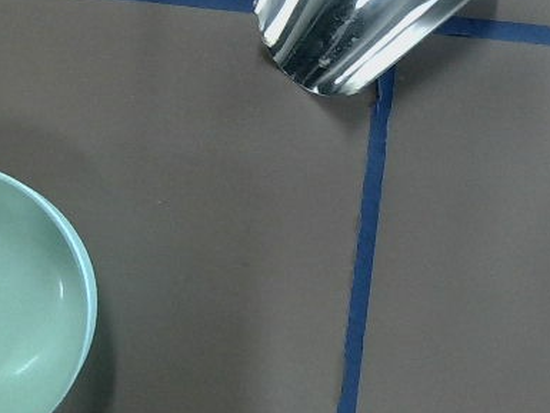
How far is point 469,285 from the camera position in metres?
0.35

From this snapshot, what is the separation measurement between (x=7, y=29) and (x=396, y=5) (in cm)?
21.0

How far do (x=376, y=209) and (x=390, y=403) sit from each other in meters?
0.10

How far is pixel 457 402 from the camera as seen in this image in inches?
13.80

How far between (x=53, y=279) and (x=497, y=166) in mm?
246

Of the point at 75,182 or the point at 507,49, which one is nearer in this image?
the point at 507,49

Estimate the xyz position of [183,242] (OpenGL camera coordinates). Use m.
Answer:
(-0.049, -0.019, -0.362)

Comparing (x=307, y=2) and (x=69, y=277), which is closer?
(x=307, y=2)

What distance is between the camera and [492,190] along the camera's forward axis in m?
0.35

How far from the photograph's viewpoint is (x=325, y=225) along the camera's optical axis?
0.35 m

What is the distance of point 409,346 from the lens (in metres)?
0.35

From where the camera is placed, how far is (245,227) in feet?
1.18

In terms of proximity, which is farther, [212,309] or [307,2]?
[212,309]

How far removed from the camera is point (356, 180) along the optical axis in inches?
13.87

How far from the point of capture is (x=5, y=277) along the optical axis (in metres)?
0.37

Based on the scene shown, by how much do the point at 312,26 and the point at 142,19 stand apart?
0.09 m

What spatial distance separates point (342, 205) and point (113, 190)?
0.409ft

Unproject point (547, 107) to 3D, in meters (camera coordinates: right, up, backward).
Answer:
(0.145, 0.052, -0.343)

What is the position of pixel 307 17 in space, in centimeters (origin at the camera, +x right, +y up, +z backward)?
(1.7, 9.7, -33.8)

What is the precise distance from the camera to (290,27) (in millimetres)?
341

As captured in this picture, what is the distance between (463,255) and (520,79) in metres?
0.10
